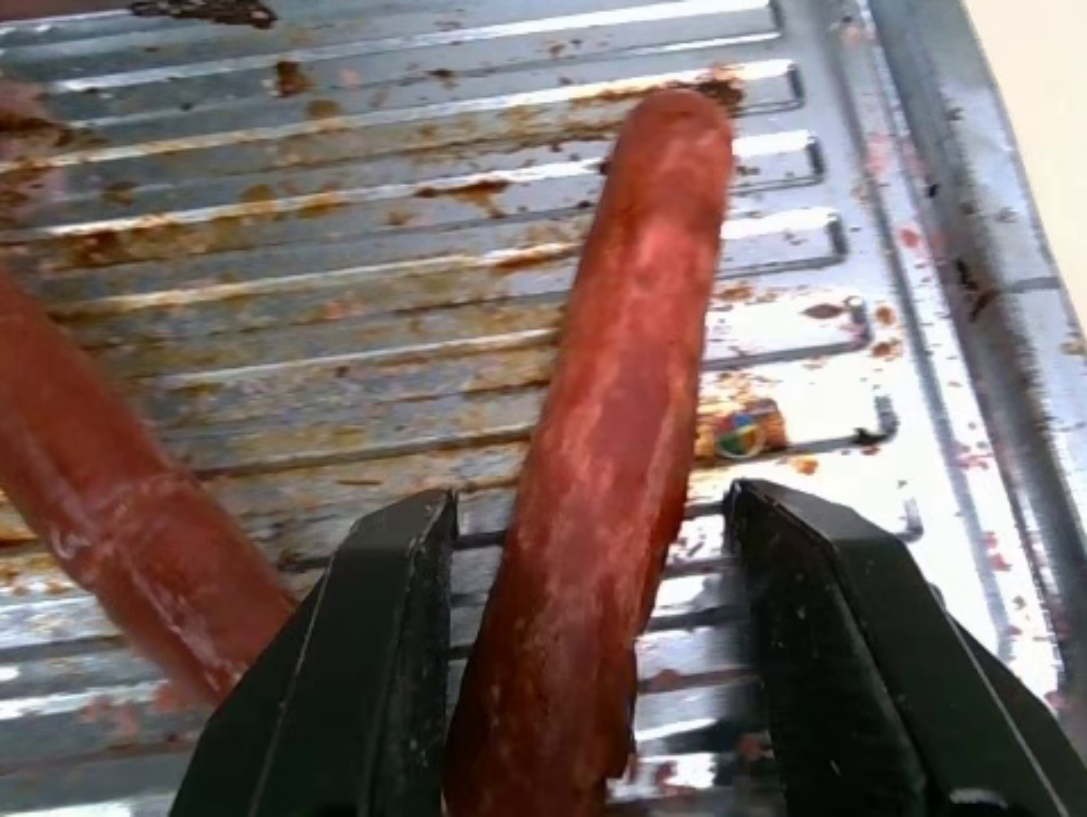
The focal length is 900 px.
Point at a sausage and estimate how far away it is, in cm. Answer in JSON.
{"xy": [615, 351], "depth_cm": 9.3}
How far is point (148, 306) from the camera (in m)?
0.114
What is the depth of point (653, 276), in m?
0.097
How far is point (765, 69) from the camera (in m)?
0.125
